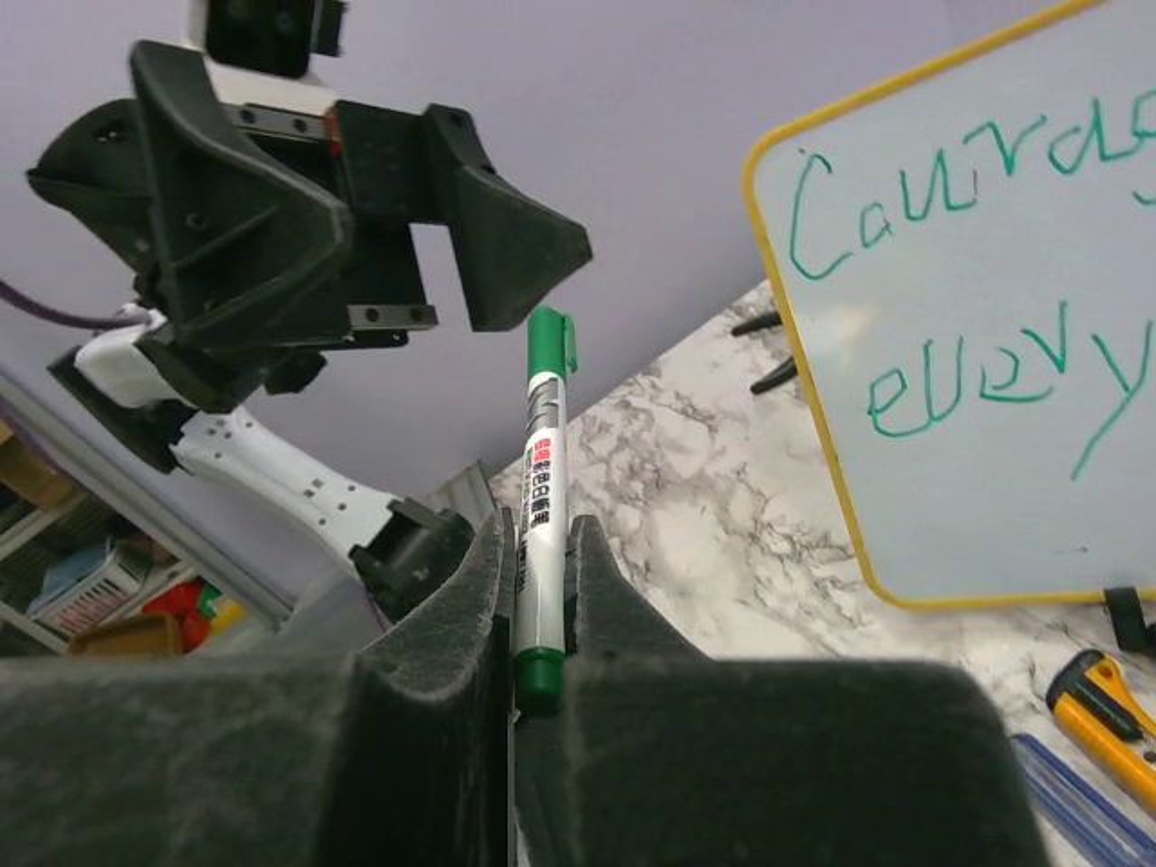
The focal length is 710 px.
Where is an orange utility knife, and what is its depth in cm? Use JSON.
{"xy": [1090, 699], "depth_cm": 33.0}
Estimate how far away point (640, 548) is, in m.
0.604
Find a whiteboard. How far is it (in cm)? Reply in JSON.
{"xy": [958, 217], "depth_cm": 32.7}
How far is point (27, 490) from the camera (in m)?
1.870
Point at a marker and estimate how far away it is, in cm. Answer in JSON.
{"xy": [539, 631], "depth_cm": 11.4}
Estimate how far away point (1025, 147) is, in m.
0.305
